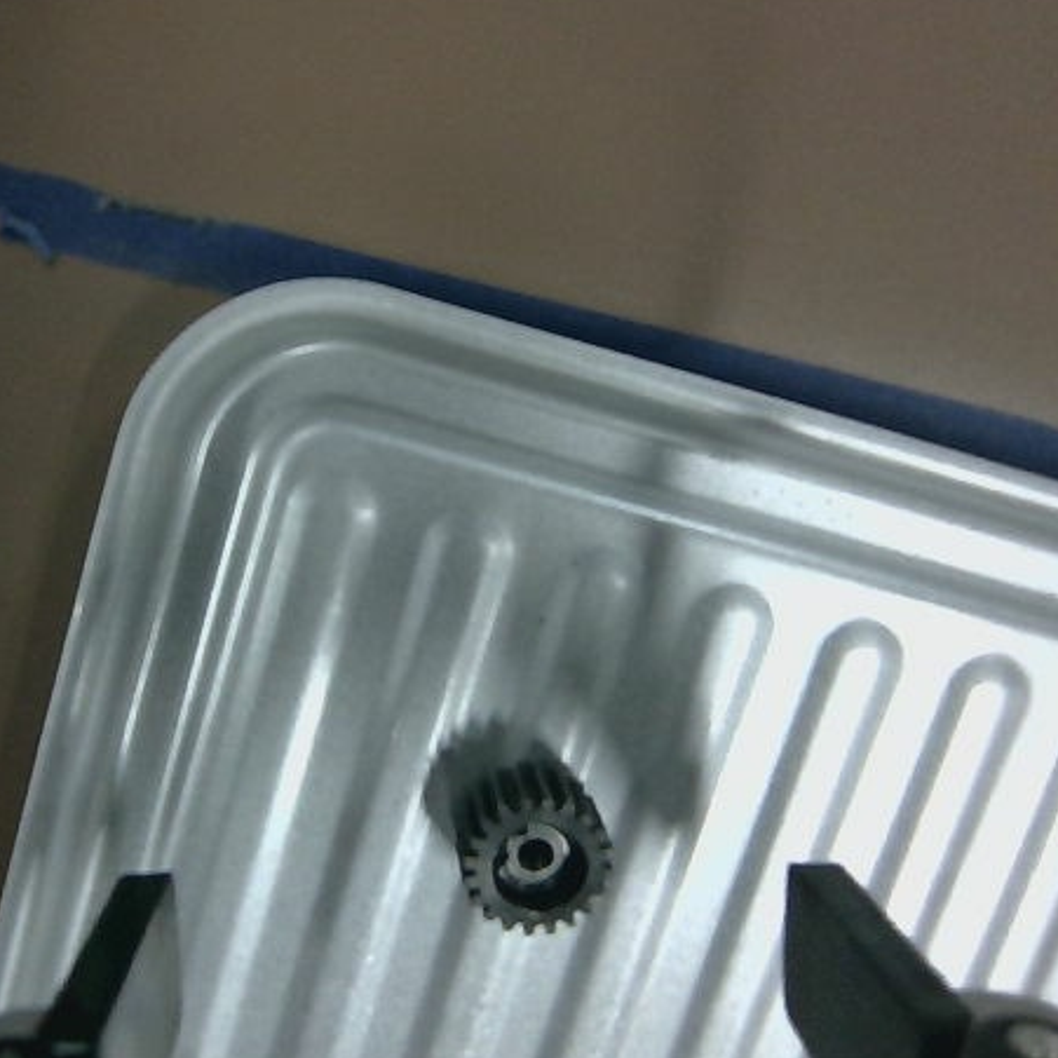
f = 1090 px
### how wide the small black bearing gear is?
0.020 m

### How far away from the viewer does the small black bearing gear sit?
0.151 m

